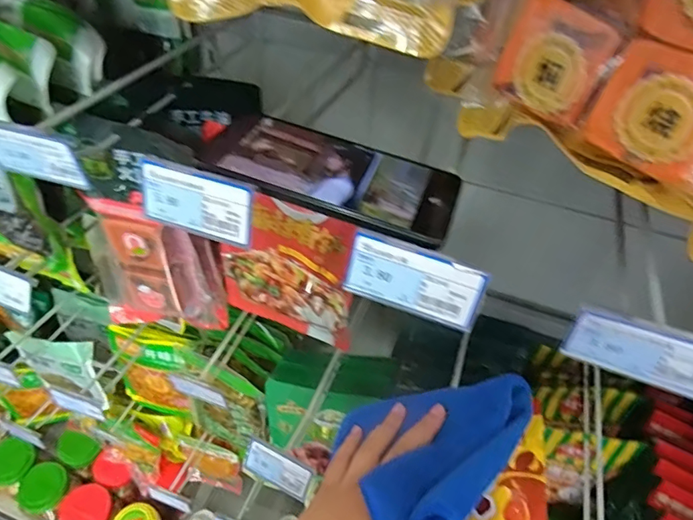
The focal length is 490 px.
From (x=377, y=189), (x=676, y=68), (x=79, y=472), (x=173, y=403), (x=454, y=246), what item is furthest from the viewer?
(x=79, y=472)

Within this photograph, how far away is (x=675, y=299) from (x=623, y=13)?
66.9cm

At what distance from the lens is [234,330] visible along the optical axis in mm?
708

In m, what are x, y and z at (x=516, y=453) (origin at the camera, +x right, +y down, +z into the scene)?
(0.114, 0.129, 0.329)

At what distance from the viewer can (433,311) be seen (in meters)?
0.296

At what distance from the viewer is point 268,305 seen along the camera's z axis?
555mm

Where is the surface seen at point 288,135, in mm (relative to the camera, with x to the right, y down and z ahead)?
(-41, -88, 347)

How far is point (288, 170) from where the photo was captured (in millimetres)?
312

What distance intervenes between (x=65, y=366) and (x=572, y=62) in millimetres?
862

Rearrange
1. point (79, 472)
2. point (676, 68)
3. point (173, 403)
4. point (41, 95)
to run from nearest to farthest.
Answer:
1. point (676, 68)
2. point (41, 95)
3. point (173, 403)
4. point (79, 472)

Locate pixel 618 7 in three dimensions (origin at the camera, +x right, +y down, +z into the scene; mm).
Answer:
(127, -119, 231)

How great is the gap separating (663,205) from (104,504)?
1.210 metres

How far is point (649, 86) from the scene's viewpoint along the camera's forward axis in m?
0.233

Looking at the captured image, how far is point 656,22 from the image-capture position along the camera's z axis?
220 millimetres

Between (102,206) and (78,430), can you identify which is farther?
(78,430)

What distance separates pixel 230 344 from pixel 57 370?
1.110ft

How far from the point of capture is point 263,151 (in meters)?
0.326

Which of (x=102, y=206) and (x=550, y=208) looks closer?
(x=102, y=206)

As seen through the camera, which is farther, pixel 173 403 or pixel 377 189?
pixel 173 403

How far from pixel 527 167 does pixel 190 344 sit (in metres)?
0.555

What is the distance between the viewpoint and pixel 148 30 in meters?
0.633

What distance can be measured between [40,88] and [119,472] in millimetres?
940

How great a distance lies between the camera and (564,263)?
671mm
